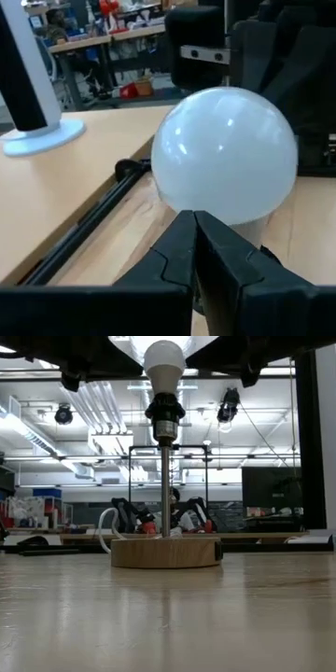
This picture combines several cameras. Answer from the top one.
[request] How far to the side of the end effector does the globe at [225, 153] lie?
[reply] 0.013 m to the right.
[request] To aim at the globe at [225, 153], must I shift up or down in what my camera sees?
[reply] Up.
